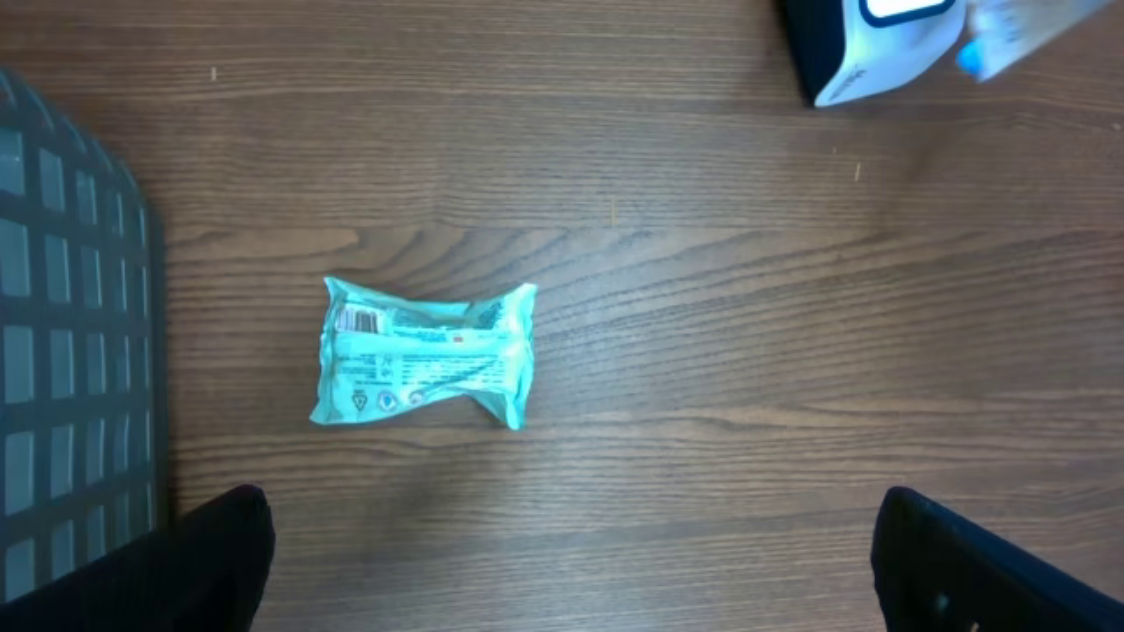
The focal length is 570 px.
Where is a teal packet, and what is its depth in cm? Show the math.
Location: (411, 353)
Edge pixels: (320, 350), (533, 358)
Size in the image = √((533 - 320)² + (358 - 350)²) = 213 px
Actual size ≈ 12.3 cm
Depth = focal length · actual size / size in the image = 570 · 12.3 / 213 = 32.9 cm
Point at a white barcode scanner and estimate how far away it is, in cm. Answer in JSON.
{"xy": [868, 43], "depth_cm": 34.7}
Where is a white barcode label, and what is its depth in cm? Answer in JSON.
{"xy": [357, 318], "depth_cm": 32.1}
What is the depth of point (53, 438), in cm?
20.7
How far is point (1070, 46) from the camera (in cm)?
44.6
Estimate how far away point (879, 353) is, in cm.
39.9
